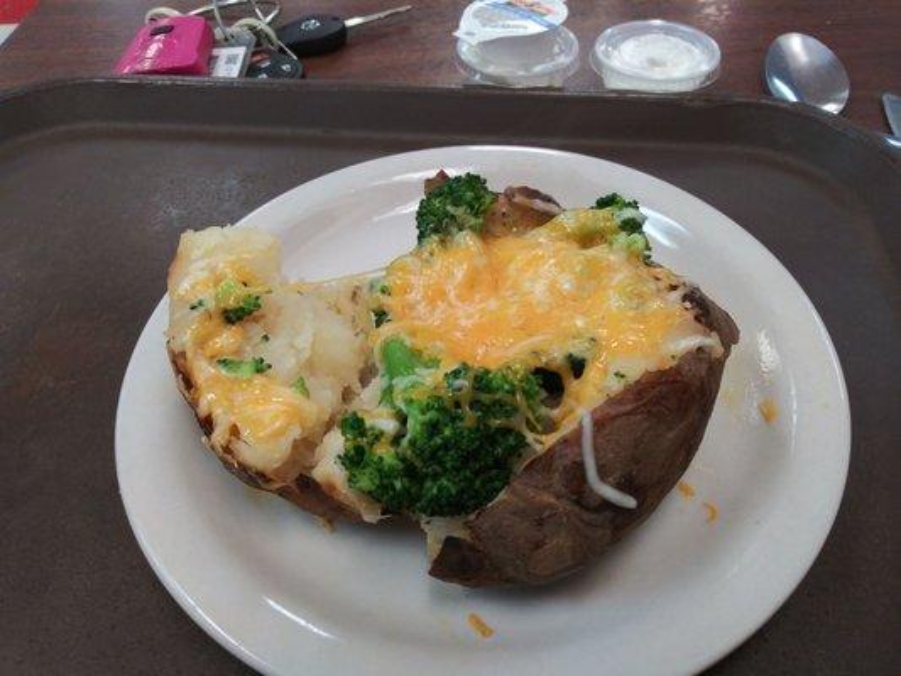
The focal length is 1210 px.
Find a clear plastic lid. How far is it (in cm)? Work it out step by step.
Pixel: (656, 56)
Edges: (592, 54), (719, 59)
Span in pixels = √((719 - 592)² + (59 - 54)²) = 127 px
Real span ≈ 6.1 cm
Depth = focal length · real span / span in pixels = 1210 · 6.1 / 127 = 58.1 cm
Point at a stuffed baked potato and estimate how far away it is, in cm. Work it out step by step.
Pixel: (457, 376)
Edges: (173, 355), (715, 396)
Span in pixels = √((715 - 173)² + (396 - 355)²) = 544 px
Real span ≈ 17.7 cm
Depth = focal length · real span / span in pixels = 1210 · 17.7 / 544 = 39.4 cm
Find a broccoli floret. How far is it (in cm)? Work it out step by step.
Pixel: (445, 441)
Edges: (350, 485), (541, 392)
Span in pixels = √((541 - 350)² + (485 - 392)²) = 212 px
Real span ≈ 6.6 cm
Depth = focal length · real span / span in pixels = 1210 · 6.6 / 212 = 37.7 cm
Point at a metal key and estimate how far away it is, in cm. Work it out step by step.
Pixel: (325, 31)
Edges: (279, 39), (411, 7)
Span in pixels = √((411 - 279)² + (39 - 7)²) = 136 px
Real span ≈ 6.9 cm
Depth = focal length · real span / span in pixels = 1210 · 6.9 / 136 = 61.4 cm
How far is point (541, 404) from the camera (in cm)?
38.2
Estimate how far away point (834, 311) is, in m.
0.464
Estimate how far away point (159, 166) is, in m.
0.541
